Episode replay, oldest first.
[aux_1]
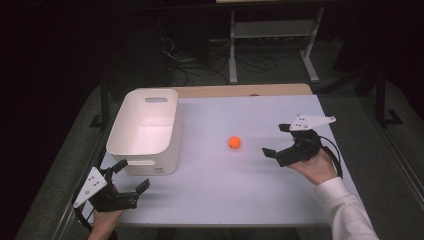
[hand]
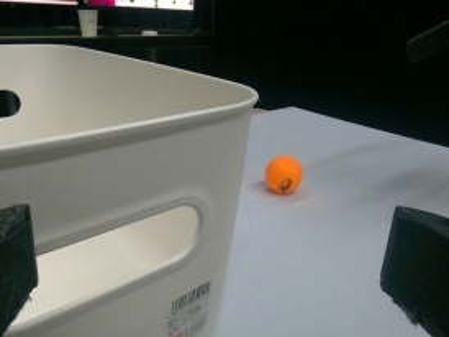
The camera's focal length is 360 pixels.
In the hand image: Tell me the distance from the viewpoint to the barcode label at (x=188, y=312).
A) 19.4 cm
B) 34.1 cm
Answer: A)
